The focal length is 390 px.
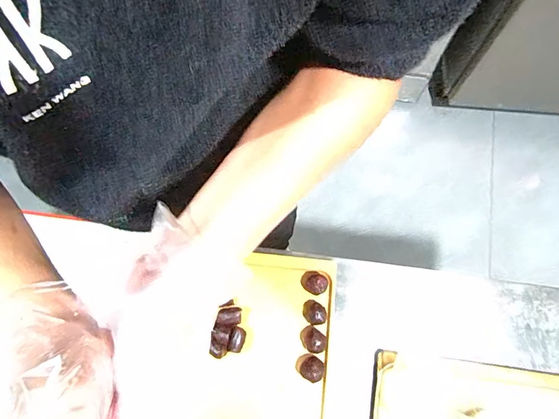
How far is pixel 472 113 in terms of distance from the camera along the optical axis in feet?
5.105

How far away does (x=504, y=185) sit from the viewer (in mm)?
1457

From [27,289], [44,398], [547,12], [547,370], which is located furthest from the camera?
[547,12]

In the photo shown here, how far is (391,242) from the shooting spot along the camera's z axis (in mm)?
1371

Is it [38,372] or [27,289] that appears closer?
[38,372]

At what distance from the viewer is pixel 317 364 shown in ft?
1.791

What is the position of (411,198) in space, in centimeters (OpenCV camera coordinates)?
(49.1, -4.1, 143.4)

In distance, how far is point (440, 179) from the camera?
1469 mm

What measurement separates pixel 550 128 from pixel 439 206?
0.559m

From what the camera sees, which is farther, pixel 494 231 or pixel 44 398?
pixel 494 231

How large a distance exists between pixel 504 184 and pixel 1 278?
1591mm

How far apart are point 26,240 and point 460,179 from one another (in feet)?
4.855

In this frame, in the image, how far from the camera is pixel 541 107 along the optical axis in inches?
58.95

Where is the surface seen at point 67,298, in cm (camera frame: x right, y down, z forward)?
(-14.0, 5.9, 25.4)

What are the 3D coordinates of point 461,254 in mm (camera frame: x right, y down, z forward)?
(632, 158, 1341)

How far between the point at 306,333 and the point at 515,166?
1316mm

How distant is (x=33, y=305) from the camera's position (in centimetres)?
24.0

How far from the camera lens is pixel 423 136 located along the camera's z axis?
1528 mm

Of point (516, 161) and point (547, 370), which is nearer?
point (547, 370)

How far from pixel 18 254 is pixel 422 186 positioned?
4.574 ft

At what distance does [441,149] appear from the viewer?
1.509 m

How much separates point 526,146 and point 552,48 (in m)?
0.353

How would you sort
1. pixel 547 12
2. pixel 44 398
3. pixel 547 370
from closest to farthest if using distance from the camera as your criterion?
pixel 44 398 < pixel 547 370 < pixel 547 12
